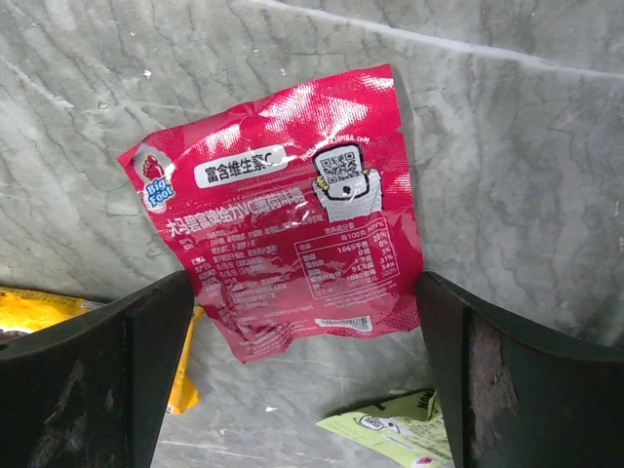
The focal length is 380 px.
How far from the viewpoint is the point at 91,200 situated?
0.437 feet

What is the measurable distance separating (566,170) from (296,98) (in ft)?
0.30

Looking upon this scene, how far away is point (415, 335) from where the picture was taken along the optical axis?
0.550ft

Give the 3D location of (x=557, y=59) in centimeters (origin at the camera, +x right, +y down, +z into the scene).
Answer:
(6.7, -4.8, 10.6)

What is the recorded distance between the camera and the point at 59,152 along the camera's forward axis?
124 millimetres

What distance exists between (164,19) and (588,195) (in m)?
0.14

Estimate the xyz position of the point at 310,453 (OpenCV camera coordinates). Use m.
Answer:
(-0.005, 0.131, 0.225)

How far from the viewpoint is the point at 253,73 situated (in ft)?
0.36

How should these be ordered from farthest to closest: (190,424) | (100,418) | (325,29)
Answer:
(190,424)
(325,29)
(100,418)

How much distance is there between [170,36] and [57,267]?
0.10 m

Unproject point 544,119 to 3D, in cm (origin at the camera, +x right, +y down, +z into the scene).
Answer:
(6.9, -3.4, 11.6)

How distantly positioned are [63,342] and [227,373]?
0.12 meters

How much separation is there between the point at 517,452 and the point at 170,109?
0.12 m

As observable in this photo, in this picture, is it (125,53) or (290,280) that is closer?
(125,53)

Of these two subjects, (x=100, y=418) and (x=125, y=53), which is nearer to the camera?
(x=100, y=418)

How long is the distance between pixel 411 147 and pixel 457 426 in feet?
0.27

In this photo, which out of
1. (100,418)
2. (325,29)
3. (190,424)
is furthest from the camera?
(190,424)

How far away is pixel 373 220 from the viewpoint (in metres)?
0.13

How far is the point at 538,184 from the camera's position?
0.13 metres

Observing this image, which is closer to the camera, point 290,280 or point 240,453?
point 290,280

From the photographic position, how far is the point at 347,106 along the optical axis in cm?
11.0

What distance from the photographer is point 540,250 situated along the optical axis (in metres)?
0.14

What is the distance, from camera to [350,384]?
0.19 meters
